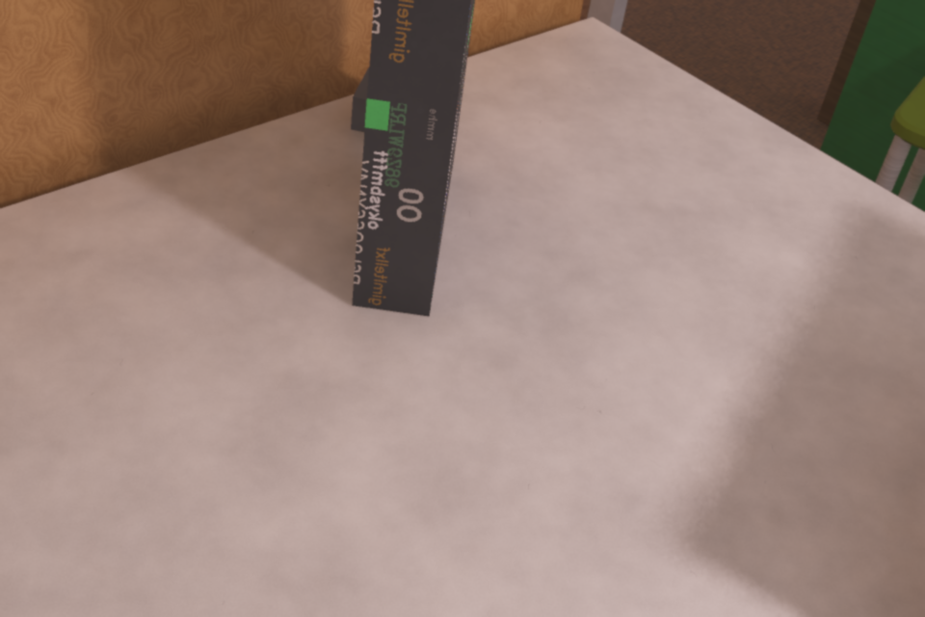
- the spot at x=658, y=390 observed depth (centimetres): 75
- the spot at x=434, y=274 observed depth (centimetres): 75
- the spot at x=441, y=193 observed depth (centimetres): 71
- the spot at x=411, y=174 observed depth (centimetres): 71
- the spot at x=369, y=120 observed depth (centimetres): 68
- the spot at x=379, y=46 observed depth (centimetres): 65
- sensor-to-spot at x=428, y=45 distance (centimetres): 65
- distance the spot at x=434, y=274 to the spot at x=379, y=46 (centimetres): 16
